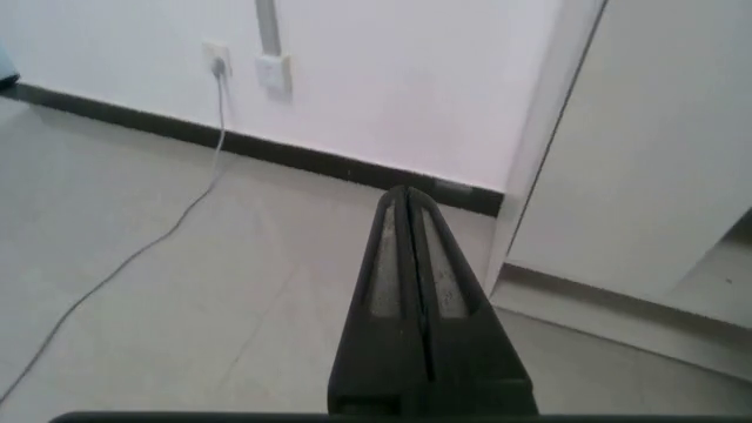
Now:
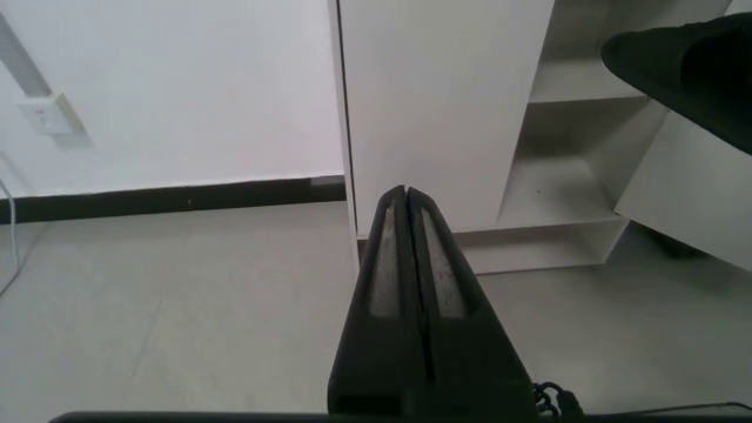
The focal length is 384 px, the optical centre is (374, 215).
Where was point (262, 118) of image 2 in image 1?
[445, 118]
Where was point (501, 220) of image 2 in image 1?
[669, 296]
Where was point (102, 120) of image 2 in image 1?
[310, 85]
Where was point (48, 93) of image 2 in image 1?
[278, 53]
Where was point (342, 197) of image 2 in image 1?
[489, 213]
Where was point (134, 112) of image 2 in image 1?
[337, 84]
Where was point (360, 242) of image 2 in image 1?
[504, 266]
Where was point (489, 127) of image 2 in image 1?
[706, 201]
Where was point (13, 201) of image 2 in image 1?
[224, 132]
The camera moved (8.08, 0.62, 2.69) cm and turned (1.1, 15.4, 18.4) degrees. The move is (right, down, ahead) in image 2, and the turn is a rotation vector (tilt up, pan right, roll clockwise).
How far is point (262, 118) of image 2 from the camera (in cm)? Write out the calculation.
Match in image 1: (445, 118)
Lens distortion: small
Without the rotation = (445, 118) rotated by (-1.1, -15.4, -18.4) degrees = (310, 125)
Shift in x = 310 - 262 = 48 px
Pixels from centre = 310 - 374 = -64 px
Depth = (focal length * move right - pixels from centre * move ahead) / shift = (384 * 8.08 - (-64) * 2.69) / 48 = (3102.72 - (-172.16)) / 48 = 3274.88 / 48 = 68.2 cm
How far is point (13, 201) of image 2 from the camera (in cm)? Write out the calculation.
Match in image 1: (224, 132)
Lens distortion: small
Without the rotation = (224, 132) rotated by (-1.1, -15.4, -18.4) degrees = (68, 205)
Shift in x = 68 - 13 = 55 px
Pixels from centre = 68 - 374 = -306 px
Depth = (focal length * move right - pixels from centre * move ahead) / shift = (384 * 8.08 - (-306) * 2.69) / 55 = (3102.72 - (-823.14)) / 55 = 3925.86 / 55 = 71.4 cm
